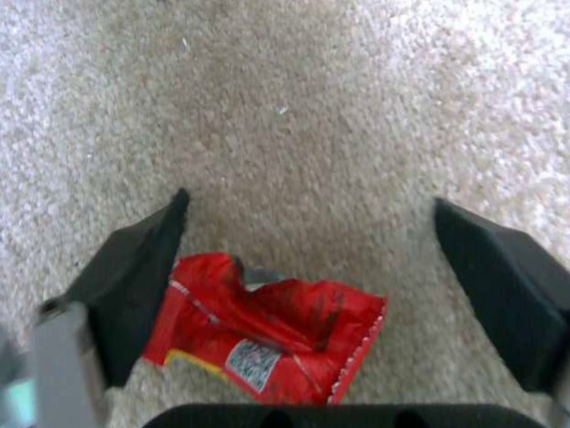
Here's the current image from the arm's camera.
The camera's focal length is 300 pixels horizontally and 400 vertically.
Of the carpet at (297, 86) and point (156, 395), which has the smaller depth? Point (156, 395) sits closer.
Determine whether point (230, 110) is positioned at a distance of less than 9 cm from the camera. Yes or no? no
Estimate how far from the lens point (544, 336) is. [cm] 7.0 cm from the camera.
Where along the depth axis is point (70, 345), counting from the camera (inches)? Close to 2.5 in.
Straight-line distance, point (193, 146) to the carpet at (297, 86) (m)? My estimate is 0.048 m.
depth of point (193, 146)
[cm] Looks like 12.3 cm.
